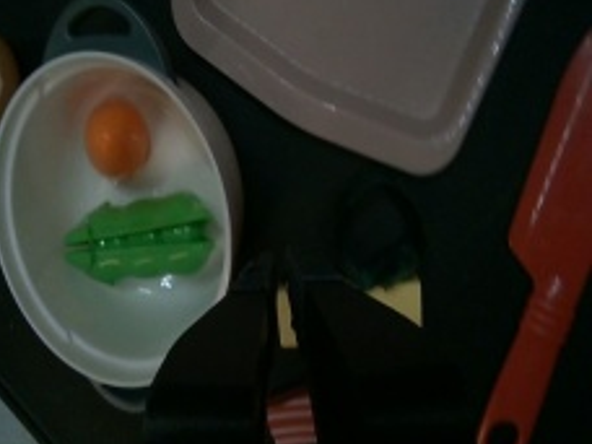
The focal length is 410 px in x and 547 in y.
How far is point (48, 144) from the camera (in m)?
0.212
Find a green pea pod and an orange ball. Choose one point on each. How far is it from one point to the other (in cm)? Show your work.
Green pea pod: pixel (146, 237), depth ≈ 21.4 cm
Orange ball: pixel (115, 136), depth ≈ 21.1 cm
Offset in the image plane ≈ 4.2 cm
Depth offset = 21.4 − 21.1 = 0.3 cm
Straight-line distance = √(offset in the image plane² + depth offset²) = √(4.2² + 0.3²) = 4.2 cm
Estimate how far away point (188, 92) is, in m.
0.203
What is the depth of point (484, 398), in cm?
21.8
